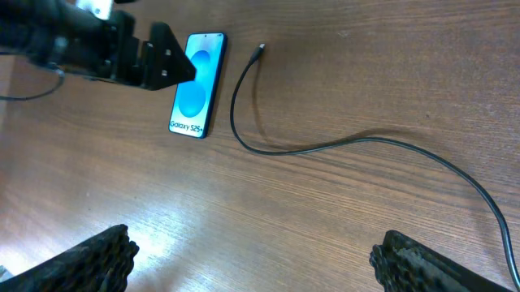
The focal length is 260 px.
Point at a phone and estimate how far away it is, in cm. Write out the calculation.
Position in the image: (192, 109)
Edges: (186, 134), (208, 33)
Size in pixels = sqrt((208 - 186)**2 + (134 - 33)**2) = 103 px
Physical size ~ 15.8 cm
Depth = focal length * physical size / size in pixels = 260 * 15.8 / 103 = 39.9 cm
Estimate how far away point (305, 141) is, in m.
0.316
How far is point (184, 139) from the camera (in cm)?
40.8
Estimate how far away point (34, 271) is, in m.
0.061
